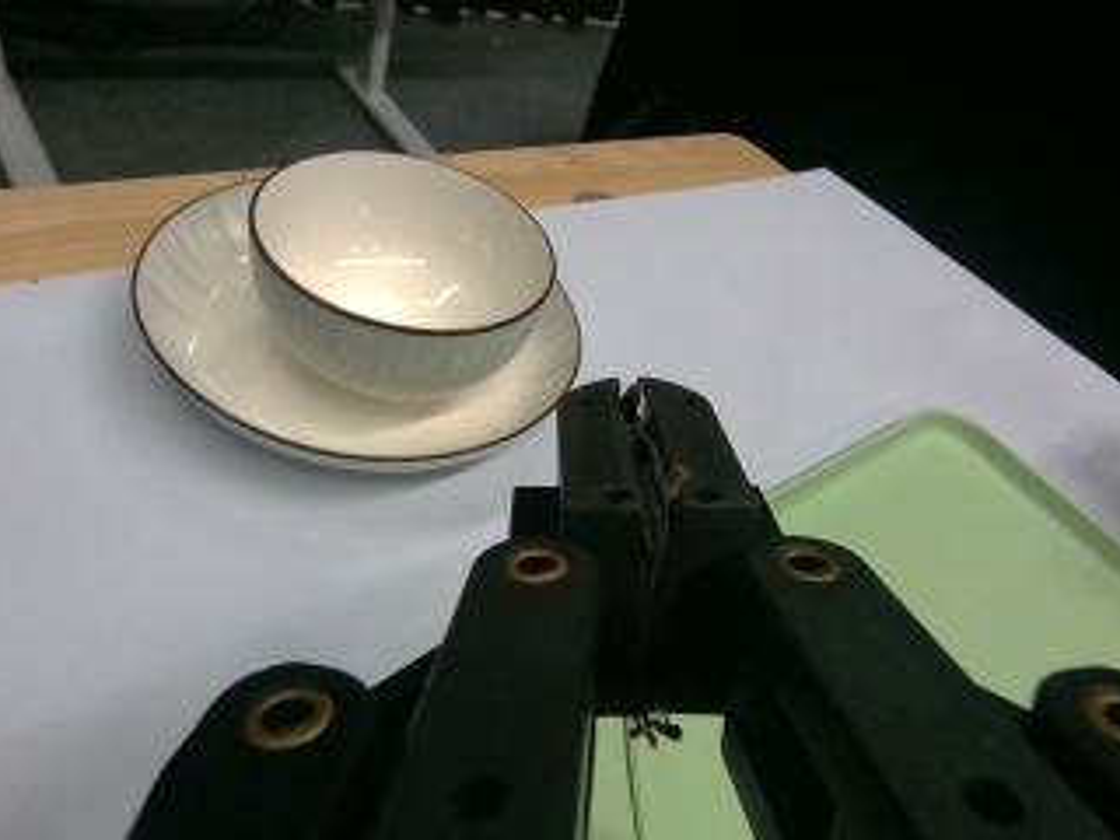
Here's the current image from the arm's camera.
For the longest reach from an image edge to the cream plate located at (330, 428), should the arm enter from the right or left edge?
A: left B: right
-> B: right
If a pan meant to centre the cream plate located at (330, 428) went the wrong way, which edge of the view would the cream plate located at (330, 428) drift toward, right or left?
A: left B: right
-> A: left
